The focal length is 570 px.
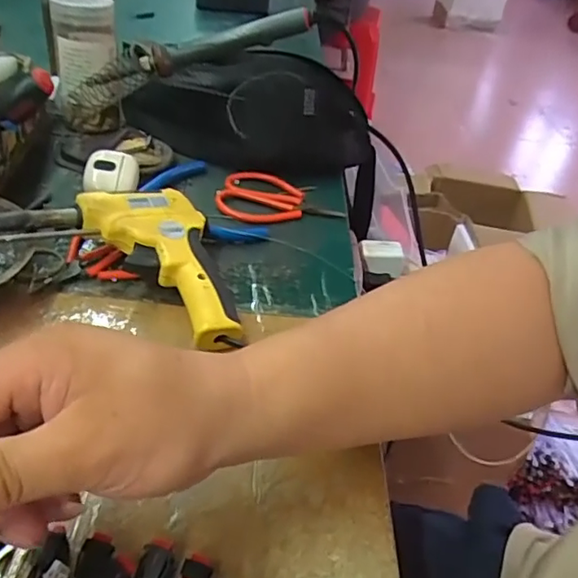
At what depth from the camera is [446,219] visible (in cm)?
111.2

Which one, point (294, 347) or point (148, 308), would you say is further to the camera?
point (148, 308)

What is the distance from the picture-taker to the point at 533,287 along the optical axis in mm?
311

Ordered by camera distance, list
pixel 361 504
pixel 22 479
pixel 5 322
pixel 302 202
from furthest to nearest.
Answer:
pixel 302 202
pixel 5 322
pixel 361 504
pixel 22 479

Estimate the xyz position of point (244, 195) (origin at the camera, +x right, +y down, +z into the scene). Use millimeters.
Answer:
(-41, -86, 528)

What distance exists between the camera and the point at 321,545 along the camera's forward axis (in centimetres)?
28.9

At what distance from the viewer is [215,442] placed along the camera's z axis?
221 millimetres

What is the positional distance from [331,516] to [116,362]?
158 millimetres

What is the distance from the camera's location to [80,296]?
402mm

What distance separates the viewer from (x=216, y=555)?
278 millimetres

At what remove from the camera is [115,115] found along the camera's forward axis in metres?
0.596

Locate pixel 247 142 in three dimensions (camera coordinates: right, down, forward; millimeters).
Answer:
(-40, -142, 554)

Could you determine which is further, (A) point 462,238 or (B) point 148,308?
(A) point 462,238

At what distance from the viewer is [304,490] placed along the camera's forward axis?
31.2cm

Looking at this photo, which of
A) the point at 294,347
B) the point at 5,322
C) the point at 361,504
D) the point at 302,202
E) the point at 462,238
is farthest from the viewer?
the point at 462,238

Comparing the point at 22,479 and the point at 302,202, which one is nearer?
the point at 22,479

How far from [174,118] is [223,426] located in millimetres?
437

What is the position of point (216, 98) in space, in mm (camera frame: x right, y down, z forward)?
(-74, -195, 590)

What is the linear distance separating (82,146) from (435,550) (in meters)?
0.458

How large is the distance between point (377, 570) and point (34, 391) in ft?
0.617

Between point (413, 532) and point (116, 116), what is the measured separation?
0.485 metres

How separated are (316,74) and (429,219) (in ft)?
1.940

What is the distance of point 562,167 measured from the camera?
8.632ft
